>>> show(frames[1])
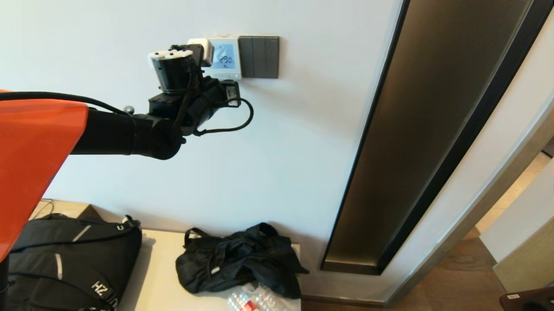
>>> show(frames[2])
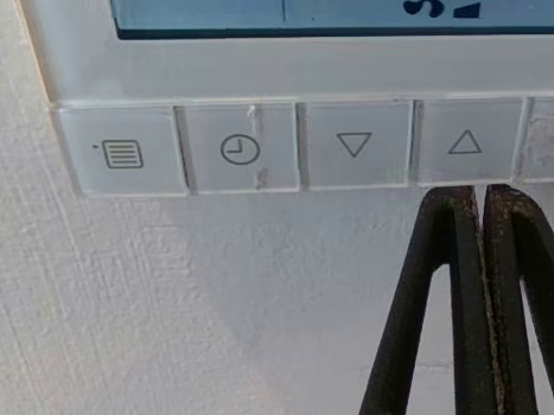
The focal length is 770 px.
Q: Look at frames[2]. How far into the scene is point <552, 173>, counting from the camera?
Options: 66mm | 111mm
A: 111mm
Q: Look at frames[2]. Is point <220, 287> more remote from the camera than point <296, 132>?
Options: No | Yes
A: Yes
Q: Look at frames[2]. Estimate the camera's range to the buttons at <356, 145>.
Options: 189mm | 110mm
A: 110mm
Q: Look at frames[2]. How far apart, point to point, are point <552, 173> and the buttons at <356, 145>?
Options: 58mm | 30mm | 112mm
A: 30mm
